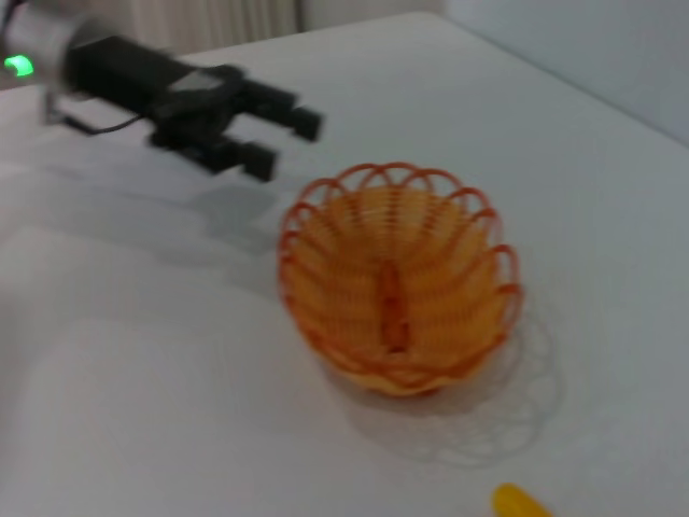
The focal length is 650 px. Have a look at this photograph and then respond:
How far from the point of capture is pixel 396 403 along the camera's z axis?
0.32 m

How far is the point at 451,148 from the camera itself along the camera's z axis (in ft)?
1.74

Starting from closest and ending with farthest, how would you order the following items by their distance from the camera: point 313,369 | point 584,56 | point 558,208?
point 313,369, point 558,208, point 584,56

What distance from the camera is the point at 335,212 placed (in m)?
0.40

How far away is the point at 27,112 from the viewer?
628 millimetres

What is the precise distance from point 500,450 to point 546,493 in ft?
0.09

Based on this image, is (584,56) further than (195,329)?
Yes

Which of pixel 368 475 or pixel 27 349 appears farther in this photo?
pixel 27 349

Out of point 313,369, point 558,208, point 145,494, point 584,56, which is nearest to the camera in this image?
point 145,494

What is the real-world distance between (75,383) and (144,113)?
15.3 cm

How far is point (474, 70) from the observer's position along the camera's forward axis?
0.66m

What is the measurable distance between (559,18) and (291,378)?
0.46 metres

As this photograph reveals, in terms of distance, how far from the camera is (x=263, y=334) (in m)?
0.36

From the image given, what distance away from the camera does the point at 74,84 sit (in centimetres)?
38.3

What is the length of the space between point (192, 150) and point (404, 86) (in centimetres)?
32.8

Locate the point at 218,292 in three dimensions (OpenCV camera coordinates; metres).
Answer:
(-0.081, 0.020, 0.396)

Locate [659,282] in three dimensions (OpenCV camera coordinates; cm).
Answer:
(17.9, 1.3, 38.4)

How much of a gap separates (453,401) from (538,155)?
0.26 m

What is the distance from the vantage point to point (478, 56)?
685mm

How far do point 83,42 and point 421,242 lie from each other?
0.23 metres

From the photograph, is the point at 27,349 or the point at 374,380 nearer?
the point at 374,380

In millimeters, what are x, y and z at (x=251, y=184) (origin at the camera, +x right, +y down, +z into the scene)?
(-76, -57, 498)

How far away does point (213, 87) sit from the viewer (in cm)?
36.9
